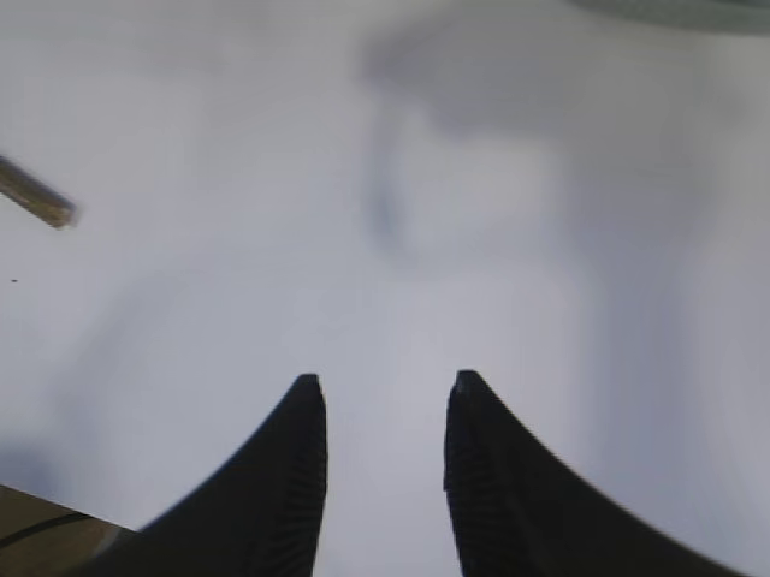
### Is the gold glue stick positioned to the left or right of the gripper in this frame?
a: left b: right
a: left

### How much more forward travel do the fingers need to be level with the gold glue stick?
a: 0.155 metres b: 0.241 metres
b: 0.241 metres

